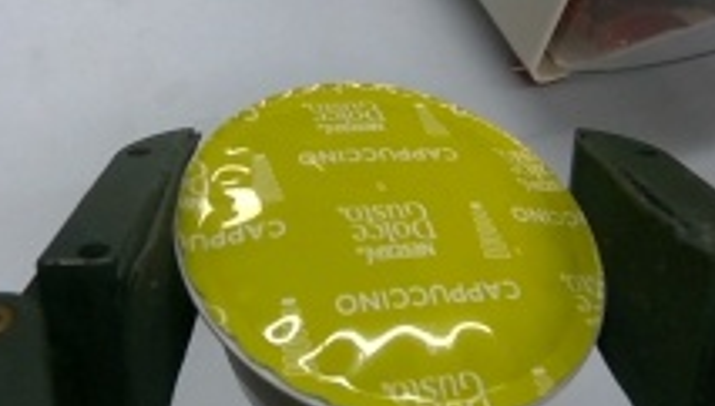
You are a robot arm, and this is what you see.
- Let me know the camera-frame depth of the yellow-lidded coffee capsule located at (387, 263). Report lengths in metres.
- About 0.085 metres.
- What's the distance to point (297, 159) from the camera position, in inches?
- About 3.7 inches.
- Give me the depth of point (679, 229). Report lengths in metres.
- About 0.079 metres.
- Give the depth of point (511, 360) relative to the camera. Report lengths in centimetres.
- About 8.1 centimetres.
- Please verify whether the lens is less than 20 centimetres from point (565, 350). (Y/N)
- Y.
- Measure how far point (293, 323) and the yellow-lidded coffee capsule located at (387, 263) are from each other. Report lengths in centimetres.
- About 1.3 centimetres.
